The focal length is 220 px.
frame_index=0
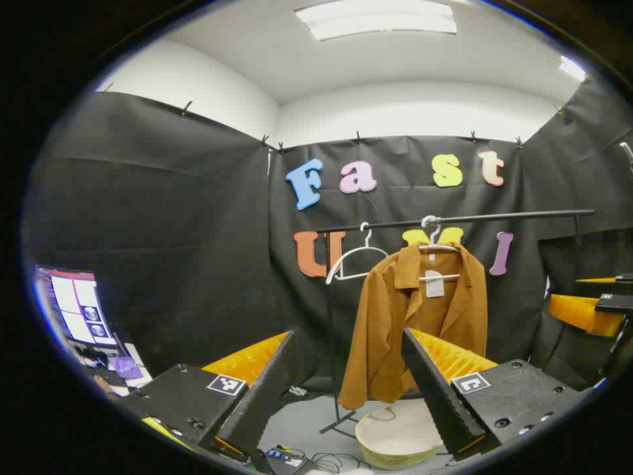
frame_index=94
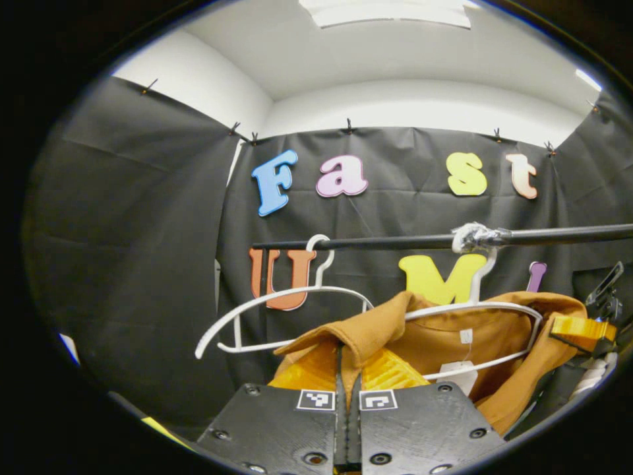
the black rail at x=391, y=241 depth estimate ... 0.23m.
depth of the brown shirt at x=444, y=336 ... 0.15m.
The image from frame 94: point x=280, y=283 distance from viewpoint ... 0.82m.
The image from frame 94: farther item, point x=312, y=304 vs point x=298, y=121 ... Point x=298, y=121.
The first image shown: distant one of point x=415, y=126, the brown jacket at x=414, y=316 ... Point x=415, y=126.
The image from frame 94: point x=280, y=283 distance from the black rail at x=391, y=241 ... 0.67m.
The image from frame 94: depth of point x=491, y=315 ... 0.15m.
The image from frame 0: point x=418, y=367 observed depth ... 0.10m.
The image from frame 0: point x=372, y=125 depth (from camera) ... 1.47m.
